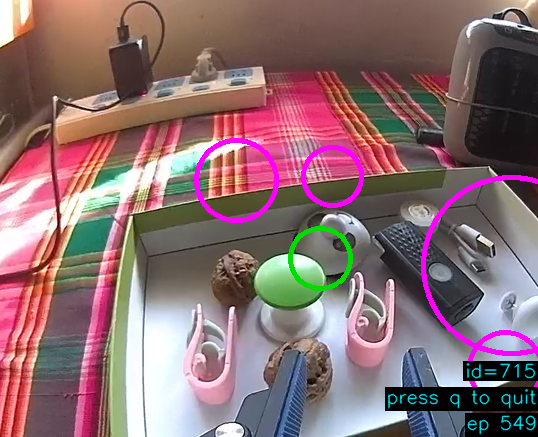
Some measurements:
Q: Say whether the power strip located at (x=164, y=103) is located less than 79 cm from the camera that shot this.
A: yes
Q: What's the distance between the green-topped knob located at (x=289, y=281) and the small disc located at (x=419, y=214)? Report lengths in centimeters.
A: 10.0 cm
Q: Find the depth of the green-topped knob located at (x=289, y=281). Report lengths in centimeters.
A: 17.1 cm
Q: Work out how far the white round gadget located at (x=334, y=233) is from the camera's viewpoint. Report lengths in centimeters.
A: 20.5 cm
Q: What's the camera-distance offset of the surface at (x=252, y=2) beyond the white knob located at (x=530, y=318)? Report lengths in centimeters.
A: 32.9 cm
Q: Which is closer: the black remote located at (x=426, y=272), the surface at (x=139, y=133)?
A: the black remote located at (x=426, y=272)
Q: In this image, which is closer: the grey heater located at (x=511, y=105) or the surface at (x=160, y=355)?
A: the surface at (x=160, y=355)
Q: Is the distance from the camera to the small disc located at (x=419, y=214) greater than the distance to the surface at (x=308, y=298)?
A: yes
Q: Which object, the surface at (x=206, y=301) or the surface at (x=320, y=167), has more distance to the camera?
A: the surface at (x=320, y=167)
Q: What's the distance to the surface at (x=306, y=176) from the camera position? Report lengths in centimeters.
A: 29.1 cm
